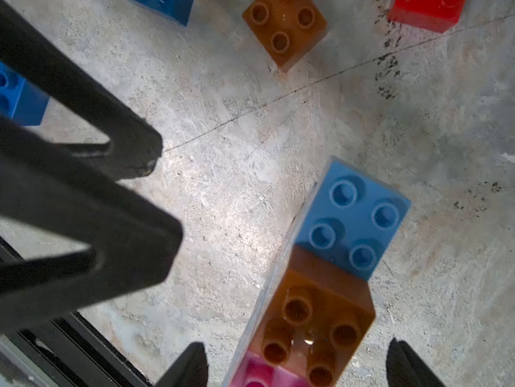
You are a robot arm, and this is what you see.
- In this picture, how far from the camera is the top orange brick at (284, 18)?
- Approx. 14.8 cm.
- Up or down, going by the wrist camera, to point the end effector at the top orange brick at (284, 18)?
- Up.
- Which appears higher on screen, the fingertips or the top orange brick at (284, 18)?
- The top orange brick at (284, 18).
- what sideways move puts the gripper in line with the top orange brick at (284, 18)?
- 0.3 cm to the left.
